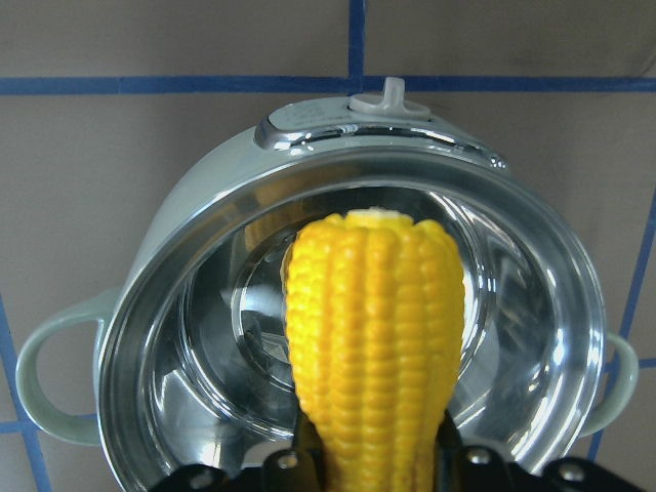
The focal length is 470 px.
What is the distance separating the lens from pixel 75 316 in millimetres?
202

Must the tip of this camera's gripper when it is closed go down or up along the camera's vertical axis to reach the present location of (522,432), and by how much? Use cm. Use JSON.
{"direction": "down", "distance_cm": 4.6}

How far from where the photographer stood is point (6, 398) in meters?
0.340

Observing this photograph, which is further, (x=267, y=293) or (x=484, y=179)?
(x=267, y=293)

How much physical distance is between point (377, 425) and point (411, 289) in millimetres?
37

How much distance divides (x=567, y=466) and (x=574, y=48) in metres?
0.300

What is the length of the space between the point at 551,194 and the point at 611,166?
49 mm

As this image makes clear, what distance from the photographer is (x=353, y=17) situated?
0.949ft

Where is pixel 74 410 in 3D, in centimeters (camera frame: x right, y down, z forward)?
(-19.3, 12.4, 35.3)

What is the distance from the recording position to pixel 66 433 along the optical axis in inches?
8.48

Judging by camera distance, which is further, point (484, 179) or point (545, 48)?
point (545, 48)

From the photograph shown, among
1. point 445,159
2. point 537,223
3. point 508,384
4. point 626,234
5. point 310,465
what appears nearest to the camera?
point 310,465

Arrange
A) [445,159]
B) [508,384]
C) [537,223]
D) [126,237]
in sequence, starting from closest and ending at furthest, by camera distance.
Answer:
[445,159]
[537,223]
[508,384]
[126,237]

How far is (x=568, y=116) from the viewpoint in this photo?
0.333 metres

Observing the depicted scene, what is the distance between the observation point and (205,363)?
274mm

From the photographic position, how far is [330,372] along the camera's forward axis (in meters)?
0.124

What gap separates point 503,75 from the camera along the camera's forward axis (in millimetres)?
316

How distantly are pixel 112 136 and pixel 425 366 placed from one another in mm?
253

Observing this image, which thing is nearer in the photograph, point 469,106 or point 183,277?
point 183,277

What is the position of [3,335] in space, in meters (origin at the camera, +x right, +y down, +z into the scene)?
(-0.226, 0.062, 0.324)

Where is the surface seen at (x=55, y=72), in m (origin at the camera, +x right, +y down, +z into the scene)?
(-0.161, -0.101, 0.274)

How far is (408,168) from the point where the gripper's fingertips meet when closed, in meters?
0.097

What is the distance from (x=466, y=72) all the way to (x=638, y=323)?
269 mm

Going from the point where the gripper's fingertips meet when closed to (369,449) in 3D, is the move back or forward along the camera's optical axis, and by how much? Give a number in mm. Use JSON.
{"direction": "back", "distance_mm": 36}

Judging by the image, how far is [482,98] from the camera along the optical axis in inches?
12.56

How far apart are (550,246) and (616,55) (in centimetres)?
19.4

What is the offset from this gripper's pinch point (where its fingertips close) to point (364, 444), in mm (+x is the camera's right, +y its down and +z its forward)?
(-4, -6, -36)
